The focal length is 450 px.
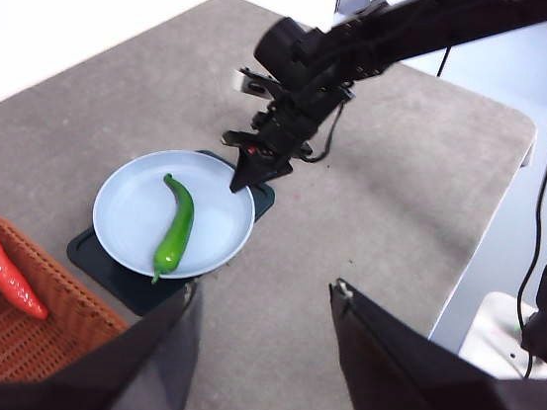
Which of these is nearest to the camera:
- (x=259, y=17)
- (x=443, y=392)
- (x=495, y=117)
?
(x=443, y=392)

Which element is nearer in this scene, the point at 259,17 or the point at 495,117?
the point at 495,117

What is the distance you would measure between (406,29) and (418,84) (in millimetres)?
540

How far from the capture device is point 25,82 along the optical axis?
81.6cm

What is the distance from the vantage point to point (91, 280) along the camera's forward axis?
0.563 metres

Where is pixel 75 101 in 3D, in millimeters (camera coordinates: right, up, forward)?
(-354, 186, 804)

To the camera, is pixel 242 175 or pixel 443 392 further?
pixel 242 175

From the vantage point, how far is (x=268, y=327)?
0.540m

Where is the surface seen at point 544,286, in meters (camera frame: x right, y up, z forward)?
(0.297, -0.089, 0.498)

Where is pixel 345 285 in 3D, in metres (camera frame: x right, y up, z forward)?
(0.020, -0.022, 0.125)

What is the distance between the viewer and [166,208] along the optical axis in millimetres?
646

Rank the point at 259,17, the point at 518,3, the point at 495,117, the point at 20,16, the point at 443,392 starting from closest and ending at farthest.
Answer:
the point at 443,392
the point at 518,3
the point at 20,16
the point at 495,117
the point at 259,17

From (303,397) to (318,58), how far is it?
0.361 m

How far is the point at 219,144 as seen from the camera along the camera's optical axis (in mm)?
754

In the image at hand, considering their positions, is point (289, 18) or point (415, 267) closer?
point (289, 18)

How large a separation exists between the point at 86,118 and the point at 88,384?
30.71 inches

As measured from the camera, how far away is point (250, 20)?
104.9cm

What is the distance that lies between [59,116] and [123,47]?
24.2 centimetres

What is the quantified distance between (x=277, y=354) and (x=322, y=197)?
10.34 inches

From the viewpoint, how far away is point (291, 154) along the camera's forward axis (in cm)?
53.0

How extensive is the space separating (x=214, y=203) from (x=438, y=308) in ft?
1.105

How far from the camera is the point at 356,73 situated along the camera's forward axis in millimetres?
462

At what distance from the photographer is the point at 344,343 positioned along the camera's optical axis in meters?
0.117
